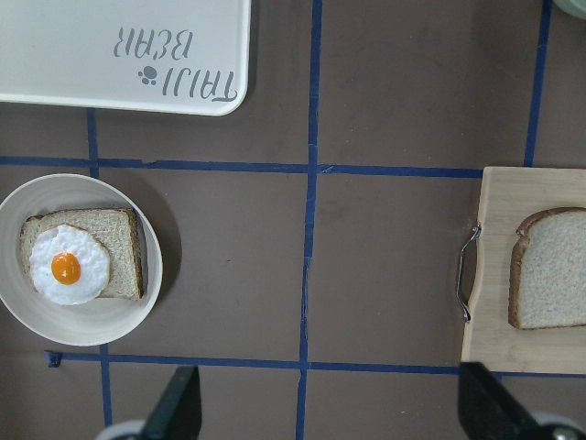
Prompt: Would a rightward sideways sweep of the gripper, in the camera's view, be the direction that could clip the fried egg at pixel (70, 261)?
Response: no

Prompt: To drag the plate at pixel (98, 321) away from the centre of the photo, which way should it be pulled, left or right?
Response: left

